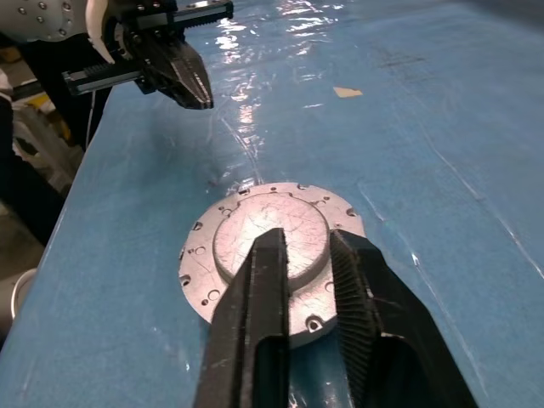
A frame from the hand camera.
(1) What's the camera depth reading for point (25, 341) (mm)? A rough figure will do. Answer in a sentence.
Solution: Point (25, 341) lies at roughly 187 millimeters from the camera.
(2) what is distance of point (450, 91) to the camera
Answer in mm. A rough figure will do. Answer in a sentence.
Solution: Point (450, 91) appears at a camera distance of 324 millimeters.
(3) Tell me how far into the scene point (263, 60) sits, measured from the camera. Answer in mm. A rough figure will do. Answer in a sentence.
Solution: The camera sees point (263, 60) at a depth of 448 millimeters.
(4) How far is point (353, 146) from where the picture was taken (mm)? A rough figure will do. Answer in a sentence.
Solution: Measured from the camera, point (353, 146) is 279 millimeters away.
